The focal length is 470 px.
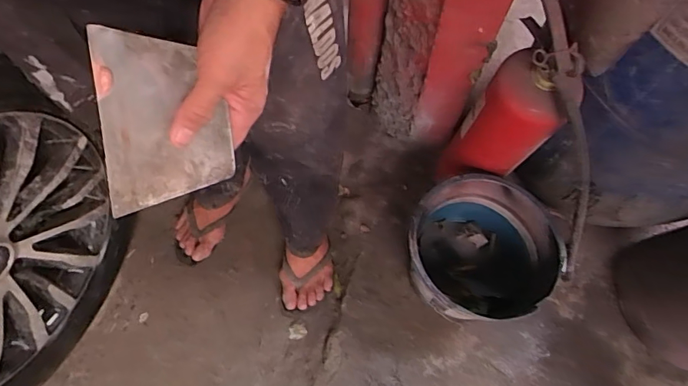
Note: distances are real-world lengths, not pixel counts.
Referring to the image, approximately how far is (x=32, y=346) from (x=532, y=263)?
2.917 ft

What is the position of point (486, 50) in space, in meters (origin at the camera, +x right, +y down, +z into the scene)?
(0.217, -0.216, 0.717)

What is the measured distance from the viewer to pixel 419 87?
88.1cm

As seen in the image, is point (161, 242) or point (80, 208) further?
point (161, 242)

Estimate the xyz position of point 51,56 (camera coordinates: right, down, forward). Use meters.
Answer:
(-0.315, -0.147, 0.510)

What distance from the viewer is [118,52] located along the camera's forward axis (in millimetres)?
361

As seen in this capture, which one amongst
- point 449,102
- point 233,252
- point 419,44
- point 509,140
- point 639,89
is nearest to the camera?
point 639,89

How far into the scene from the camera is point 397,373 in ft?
2.85

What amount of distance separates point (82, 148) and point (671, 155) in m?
0.88

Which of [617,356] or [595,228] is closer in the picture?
[617,356]

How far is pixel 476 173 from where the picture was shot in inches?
33.43

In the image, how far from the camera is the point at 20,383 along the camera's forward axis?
825 mm

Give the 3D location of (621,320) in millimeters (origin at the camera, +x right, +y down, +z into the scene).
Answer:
(480, 221, 820)

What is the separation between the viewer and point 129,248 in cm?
105.4

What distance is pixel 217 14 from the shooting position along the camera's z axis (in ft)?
1.12

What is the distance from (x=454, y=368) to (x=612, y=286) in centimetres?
31.6

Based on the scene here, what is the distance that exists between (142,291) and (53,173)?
343mm

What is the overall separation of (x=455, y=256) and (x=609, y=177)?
30.7 centimetres

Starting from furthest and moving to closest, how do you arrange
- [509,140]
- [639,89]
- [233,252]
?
1. [233,252]
2. [509,140]
3. [639,89]

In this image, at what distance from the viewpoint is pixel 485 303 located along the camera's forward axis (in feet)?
2.59

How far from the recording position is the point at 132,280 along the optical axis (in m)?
1.03

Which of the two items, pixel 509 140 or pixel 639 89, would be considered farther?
pixel 509 140

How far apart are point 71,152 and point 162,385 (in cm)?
47.5
